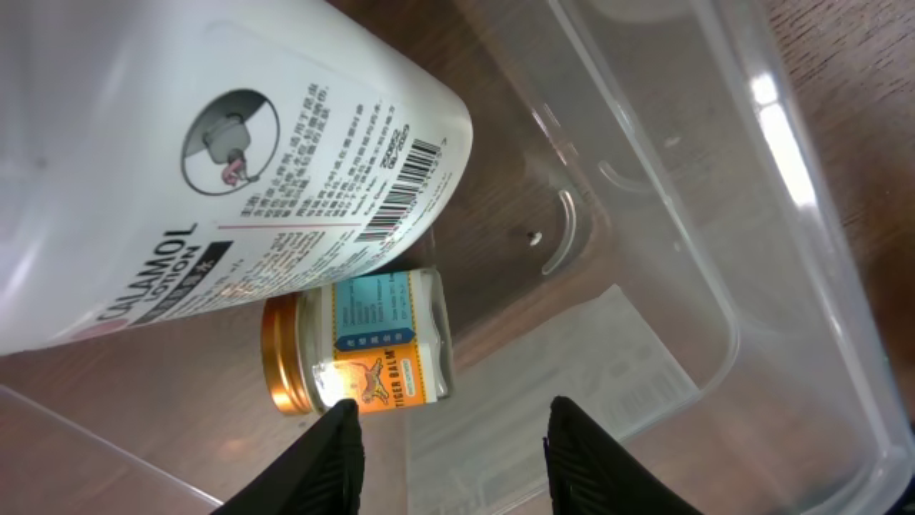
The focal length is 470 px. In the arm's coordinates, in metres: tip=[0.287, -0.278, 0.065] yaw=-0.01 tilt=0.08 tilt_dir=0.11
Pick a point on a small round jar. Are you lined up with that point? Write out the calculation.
Small round jar: at (363, 356)
Going straight down, the gripper lands at: (444, 312)
Error right in the image: about -0.023 m
Error up in the image: about -0.006 m
Image right, in the arm's axes = (cos(yaw), sin(yaw)) = (cos(-0.01), sin(-0.01)) = (1.000, -0.010)
Image up, in the arm's axes = (-sin(yaw), cos(yaw)) = (0.010, 1.000)
Move = error right * image right + error up * image up = -0.023 * (1.000, -0.010) + (-0.006) * (0.010, 1.000) = (-0.023, -0.006) m
Goal = tip + move = (0.287, -0.278) + (-0.023, -0.006) = (0.264, -0.284) m
Length of the move = sqrt((-0.023)^2 + (-0.006)^2) = 0.024 m
Lined up (within 0.02 m)? 0.024 >= 0.02, so no
